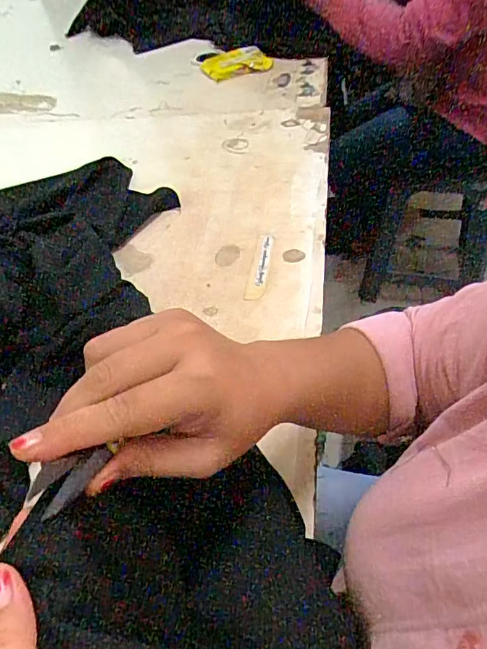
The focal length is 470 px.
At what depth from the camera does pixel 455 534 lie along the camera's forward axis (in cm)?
23.6

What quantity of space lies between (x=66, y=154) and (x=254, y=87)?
1.201 feet

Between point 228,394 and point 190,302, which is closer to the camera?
point 228,394

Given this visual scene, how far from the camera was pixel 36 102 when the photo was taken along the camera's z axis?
909 millimetres

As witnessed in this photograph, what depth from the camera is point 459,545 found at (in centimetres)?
23.2

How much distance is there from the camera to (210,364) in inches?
8.60

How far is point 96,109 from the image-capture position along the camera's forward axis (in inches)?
47.41

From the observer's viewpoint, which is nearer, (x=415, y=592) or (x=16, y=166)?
(x=415, y=592)

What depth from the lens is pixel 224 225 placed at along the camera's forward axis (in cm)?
61.1

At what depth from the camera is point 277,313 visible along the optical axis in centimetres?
50.4

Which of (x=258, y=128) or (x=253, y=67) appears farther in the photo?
(x=253, y=67)

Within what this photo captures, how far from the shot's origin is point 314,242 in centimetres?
57.2

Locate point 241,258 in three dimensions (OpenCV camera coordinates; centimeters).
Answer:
(-0.3, -8.1, 57.3)

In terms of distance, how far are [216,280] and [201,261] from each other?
0.134 ft

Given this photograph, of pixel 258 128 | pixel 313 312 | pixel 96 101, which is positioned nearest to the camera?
pixel 313 312

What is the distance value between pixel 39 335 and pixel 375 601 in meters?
0.38

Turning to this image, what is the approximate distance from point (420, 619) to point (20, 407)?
392 millimetres

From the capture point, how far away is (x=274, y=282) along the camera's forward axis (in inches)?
21.26

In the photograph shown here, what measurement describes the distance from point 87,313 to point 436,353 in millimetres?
343

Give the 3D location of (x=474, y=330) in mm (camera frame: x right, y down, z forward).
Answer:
(144, 4, 292)

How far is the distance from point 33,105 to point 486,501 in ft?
3.24

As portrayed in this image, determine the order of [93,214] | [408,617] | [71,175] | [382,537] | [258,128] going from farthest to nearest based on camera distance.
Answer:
[258,128] → [71,175] → [93,214] → [382,537] → [408,617]

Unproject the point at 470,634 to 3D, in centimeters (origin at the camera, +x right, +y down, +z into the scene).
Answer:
(10.2, 13.9, 21.2)
